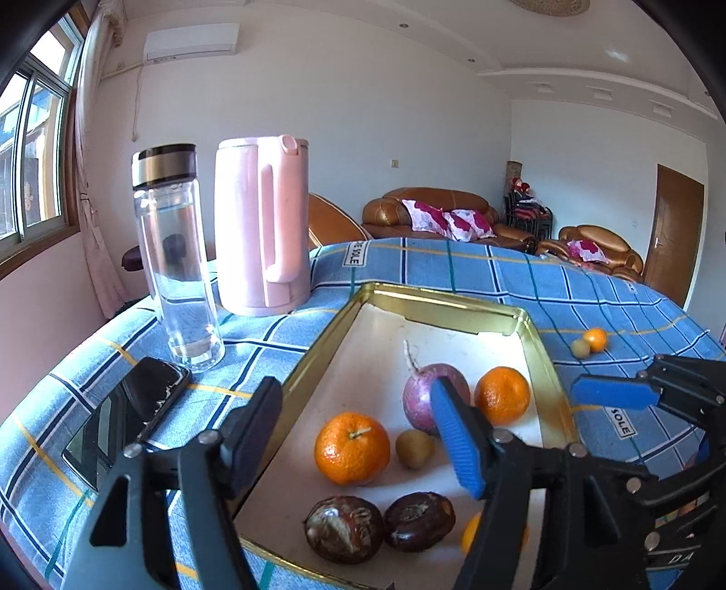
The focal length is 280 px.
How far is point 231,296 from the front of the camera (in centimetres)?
34.5

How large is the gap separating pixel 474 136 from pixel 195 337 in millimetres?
4163

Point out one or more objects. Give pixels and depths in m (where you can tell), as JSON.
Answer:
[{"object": "mandarin", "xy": [353, 446], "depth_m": 0.141}, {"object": "gold tray", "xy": [551, 390], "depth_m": 0.176}, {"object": "small yellow-green fruit", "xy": [414, 448], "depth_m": 0.155}, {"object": "blue checked cloth", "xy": [453, 268], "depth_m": 0.425}, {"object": "tiny orange fruit", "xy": [595, 339]}, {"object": "dark brown fruit", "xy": [343, 528], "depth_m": 0.091}]

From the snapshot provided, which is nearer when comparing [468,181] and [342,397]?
[342,397]

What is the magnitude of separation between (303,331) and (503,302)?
0.983 feet

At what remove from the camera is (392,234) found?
7.703ft

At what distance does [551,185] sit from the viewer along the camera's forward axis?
10.420 feet

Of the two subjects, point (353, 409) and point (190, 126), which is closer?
point (353, 409)

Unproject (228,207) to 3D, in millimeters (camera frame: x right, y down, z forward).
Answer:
(-151, -123, 291)

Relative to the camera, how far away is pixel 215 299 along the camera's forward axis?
0.371 metres

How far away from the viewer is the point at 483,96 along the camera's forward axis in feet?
9.340

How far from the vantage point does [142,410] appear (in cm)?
17.7

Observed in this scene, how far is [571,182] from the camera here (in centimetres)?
286.1

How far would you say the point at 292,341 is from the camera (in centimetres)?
29.4

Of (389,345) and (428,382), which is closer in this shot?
(428,382)

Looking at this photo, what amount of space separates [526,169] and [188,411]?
16.395 feet

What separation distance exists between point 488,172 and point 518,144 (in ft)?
3.213

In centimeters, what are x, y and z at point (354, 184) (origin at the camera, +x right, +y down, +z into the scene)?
(-0.7, -125.2, 256.2)
